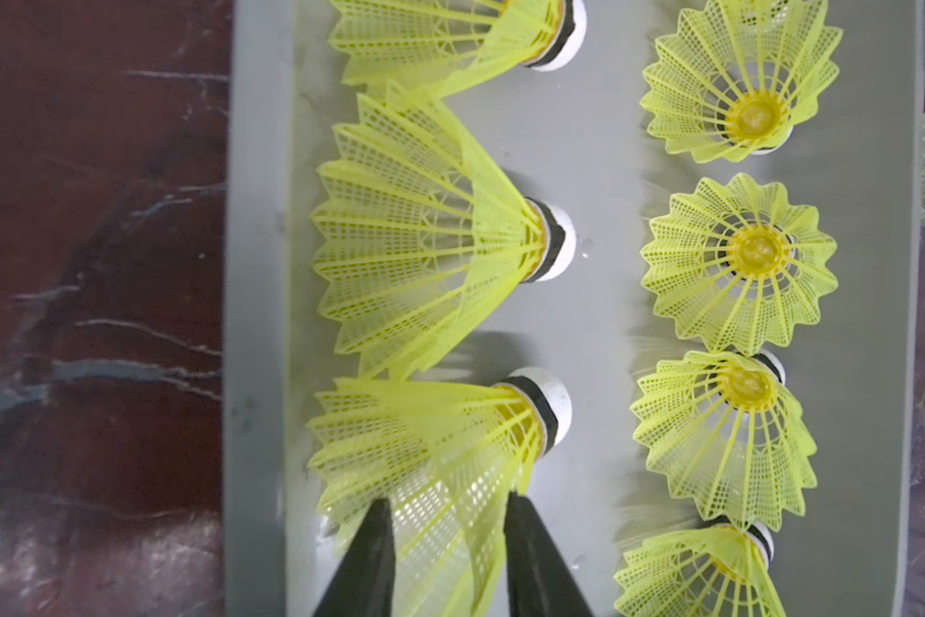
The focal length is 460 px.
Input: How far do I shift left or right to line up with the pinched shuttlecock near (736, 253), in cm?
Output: 13.5 centimetres to the right
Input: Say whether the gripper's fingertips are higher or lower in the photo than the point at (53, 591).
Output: higher
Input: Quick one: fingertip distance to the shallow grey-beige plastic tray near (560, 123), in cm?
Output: about 13.2 centimetres
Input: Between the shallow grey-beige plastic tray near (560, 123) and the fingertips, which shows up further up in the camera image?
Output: the shallow grey-beige plastic tray near (560, 123)
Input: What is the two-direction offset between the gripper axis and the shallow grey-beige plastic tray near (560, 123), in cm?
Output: 4.2 centimetres to the right, then 5.3 centimetres up
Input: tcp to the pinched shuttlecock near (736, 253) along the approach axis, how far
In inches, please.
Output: about 5.1 inches
